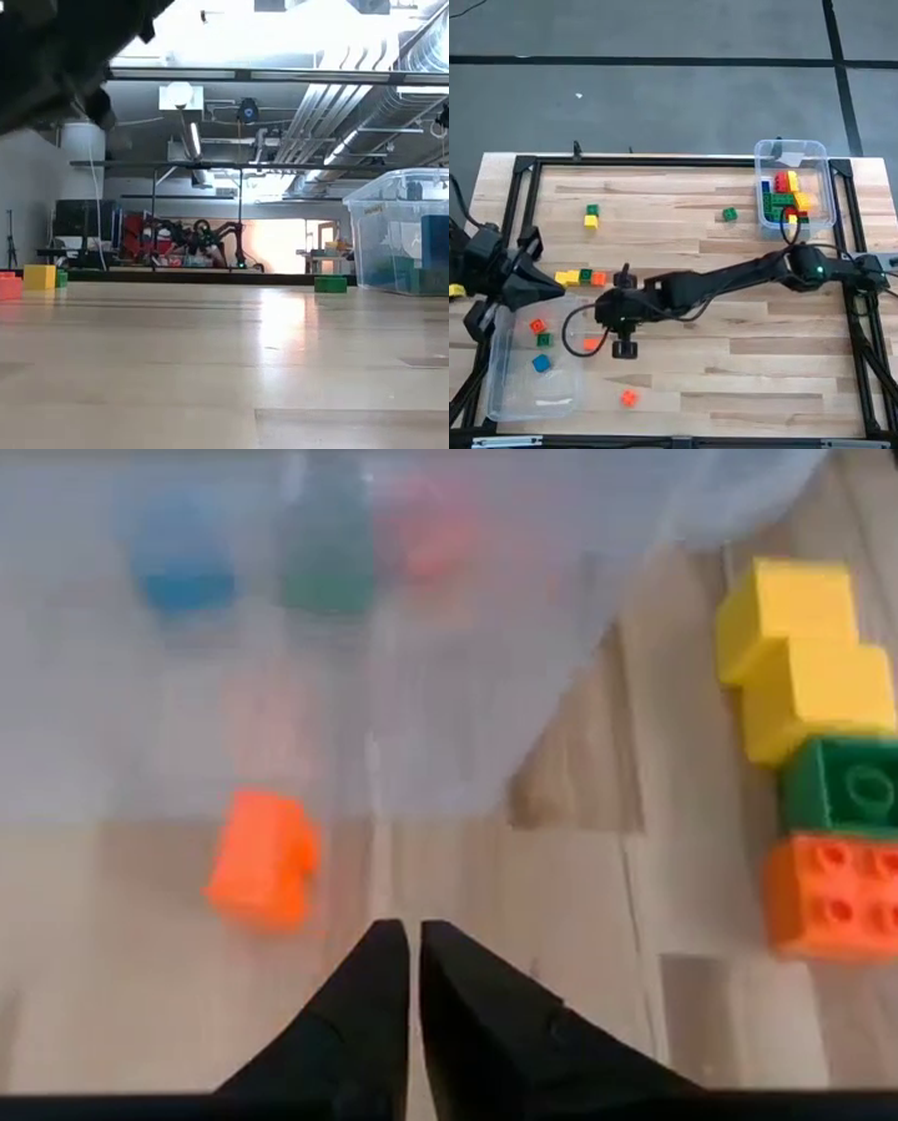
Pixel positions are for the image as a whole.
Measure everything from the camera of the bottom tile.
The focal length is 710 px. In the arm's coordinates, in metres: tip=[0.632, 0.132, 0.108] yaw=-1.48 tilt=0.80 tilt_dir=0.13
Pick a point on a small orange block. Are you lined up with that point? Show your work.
Small orange block: pixel (263, 859)
Spot straight below the gripper: (405, 1043)
Offset right in the picture ≈ -0.039 m
Offset up in the picture ≈ 0.046 m
Picture right, in the arm's axes = (cos(yaw), sin(yaw)) = (cos(-1.48), sin(-1.48)) = (0.091, -0.996)
Picture up, in the arm's axes = (-sin(yaw), cos(yaw)) = (0.996, 0.091)
Move = offset right * picture right + offset up * picture up = -0.039 * (0.091, -0.996) + 0.046 * (0.996, 0.091) = (0.042, 0.043) m
Goal = tip + move = (0.632, 0.132) + (0.042, 0.043) = (0.674, 0.175) m
Distance to move = sqrt(0.042^2 + 0.043^2) = 0.060 m
Lined up (within 0.02 m)? 0.060 >= 0.02, so no
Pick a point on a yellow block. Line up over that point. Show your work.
Yellow block: pixel (806, 654)
Spot straight below the gripper: (405, 1043)
Offset right in the picture ≈ 0.128 m
Offset up in the picture ≈ 0.113 m
Picture right, in the arm's axes = (cos(yaw), sin(yaw)) = (cos(-1.48), sin(-1.48)) = (0.091, -0.996)
Picture up, in the arm's axes = (-sin(yaw), cos(yaw)) = (0.996, 0.091)
Move = offset right * picture right + offset up * picture up = 0.128 * (0.091, -0.996) + 0.113 * (0.996, 0.091) = (0.124, -0.117) m
Goal = tip + move = (0.632, 0.132) + (0.124, -0.117) = (0.756, 0.015) m
Distance to move = sqrt(0.124^2 + (-0.117)^2) = 0.170 m
Lined up already (within 0.02 m)? 0.170 >= 0.02, so no
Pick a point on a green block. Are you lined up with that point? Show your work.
Green block: pixel (860, 788)
Spot straight below the gripper: (405, 1043)
Offset right in the picture ≈ 0.139 m
Offset up in the picture ≈ 0.071 m
Picture right, in the arm's axes = (cos(yaw), sin(yaw)) = (cos(-1.48), sin(-1.48)) = (0.091, -0.996)
Picture up, in the arm's axes = (-sin(yaw), cos(yaw)) = (0.996, 0.091)
Move = offset right * picture right + offset up * picture up = 0.139 * (0.091, -0.996) + 0.071 * (0.996, 0.091) = (0.083, -0.132) m
Goal = tip + move = (0.632, 0.132) + (0.083, -0.132) = (0.715, 0.000) m
Distance to move = sqrt(0.083^2 + (-0.132)^2) = 0.156 m
Lined up (within 0.02 m)? 0.156 >= 0.02, so no
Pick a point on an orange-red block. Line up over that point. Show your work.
Orange-red block: pixel (842, 895)
Spot straight below the gripper: (405, 1043)
Offset right in the picture ≈ 0.124 m
Offset up in the picture ≈ 0.038 m
Picture right, in the arm's axes = (cos(yaw), sin(yaw)) = (cos(-1.48), sin(-1.48)) = (0.091, -0.996)
Picture up, in the arm's axes = (-sin(yaw), cos(yaw)) = (0.996, 0.091)
Move = offset right * picture right + offset up * picture up = 0.124 * (0.091, -0.996) + 0.038 * (0.996, 0.091) = (0.049, -0.120) m
Goal = tip + move = (0.632, 0.132) + (0.049, -0.120) = (0.681, 0.012) m
Distance to move = sqrt(0.049^2 + (-0.120)^2) = 0.130 m
Lined up already (within 0.02 m)? 0.130 >= 0.02, so no
